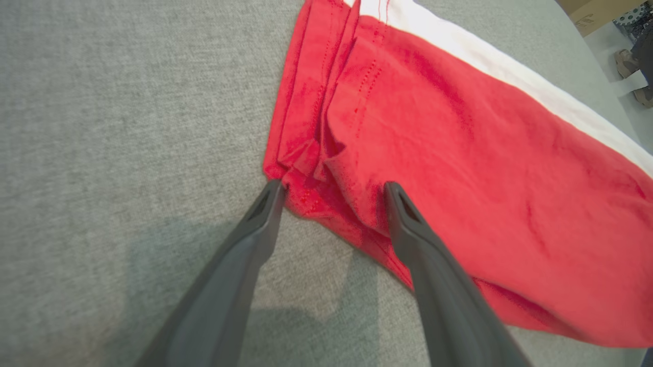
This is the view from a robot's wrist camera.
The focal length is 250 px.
- Please compute the straight-line distance between the spot at pixel <68, 285> and the spot at pixel <452, 31>. [meters] Answer in JSON.
- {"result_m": 0.218}
- Work out whether the spot at pixel <522, 169> or the spot at pixel <104, 69> is the more distant one. Answer in JSON.
- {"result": "spot at pixel <522, 169>"}
- Tell me the distance from the viewpoint to the spot at pixel <68, 285>. [meters] Answer in JSON.
- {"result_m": 0.068}
- Estimate the true distance between the spot at pixel <104, 69> and the spot at pixel <119, 230>. [meters] Answer in JSON.
- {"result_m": 0.060}
